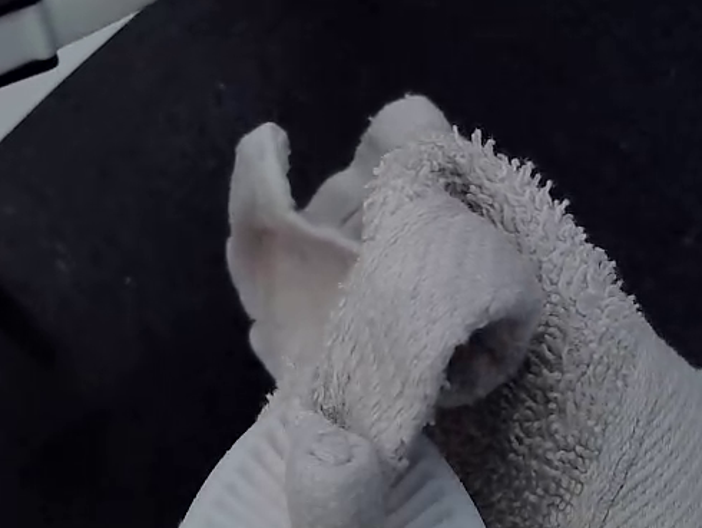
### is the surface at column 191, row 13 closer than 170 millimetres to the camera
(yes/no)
No

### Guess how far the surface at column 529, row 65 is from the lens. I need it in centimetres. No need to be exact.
The camera is 25 centimetres from the surface at column 529, row 65.

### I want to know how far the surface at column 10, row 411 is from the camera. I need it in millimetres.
Its depth is about 300 millimetres.

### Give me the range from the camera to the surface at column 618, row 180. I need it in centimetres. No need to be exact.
Its depth is about 22 centimetres.

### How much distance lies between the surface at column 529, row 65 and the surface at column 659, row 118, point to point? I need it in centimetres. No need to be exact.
About 5 centimetres apart.

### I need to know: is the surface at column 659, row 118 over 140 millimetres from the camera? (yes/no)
Yes

